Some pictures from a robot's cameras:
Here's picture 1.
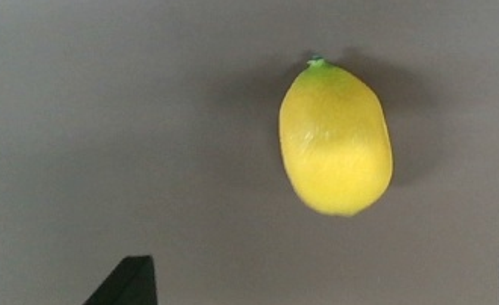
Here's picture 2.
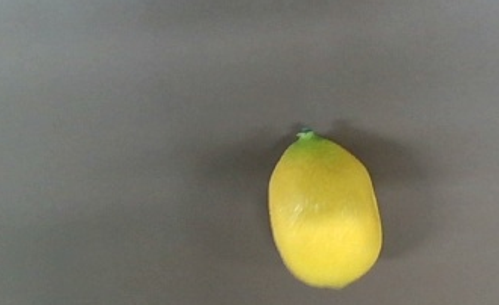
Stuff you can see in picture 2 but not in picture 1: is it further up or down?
up
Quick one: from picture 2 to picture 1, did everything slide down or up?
up
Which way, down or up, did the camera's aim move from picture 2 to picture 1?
down
